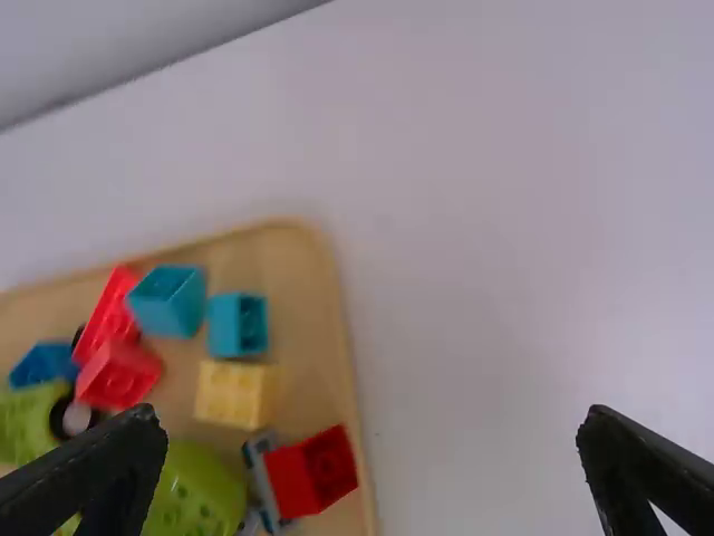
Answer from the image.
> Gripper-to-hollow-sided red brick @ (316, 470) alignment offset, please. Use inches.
Left 0.9 inches / down 3.9 inches.
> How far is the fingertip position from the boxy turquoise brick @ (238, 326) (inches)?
5.6 inches.
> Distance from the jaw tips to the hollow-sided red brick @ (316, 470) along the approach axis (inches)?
2.8 inches.
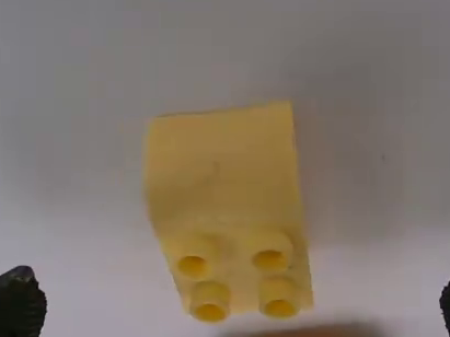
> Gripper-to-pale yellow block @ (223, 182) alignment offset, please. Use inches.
Left 0.1 inches / up 1.1 inches.
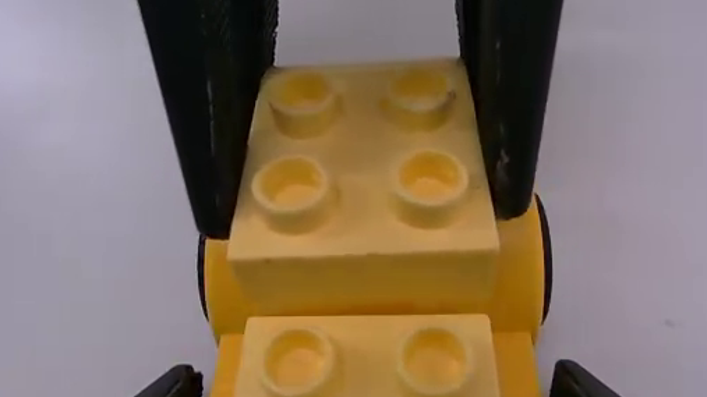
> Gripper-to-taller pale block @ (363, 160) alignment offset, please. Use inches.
Left 0.1 inches / up 1.8 inches.
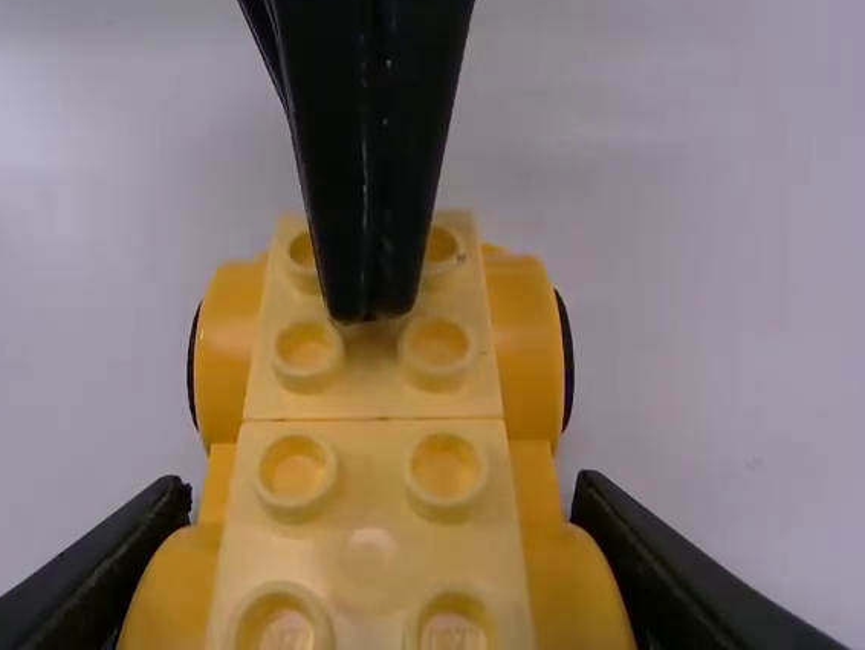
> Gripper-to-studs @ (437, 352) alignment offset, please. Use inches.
Right 0.3 inches / up 1.2 inches.
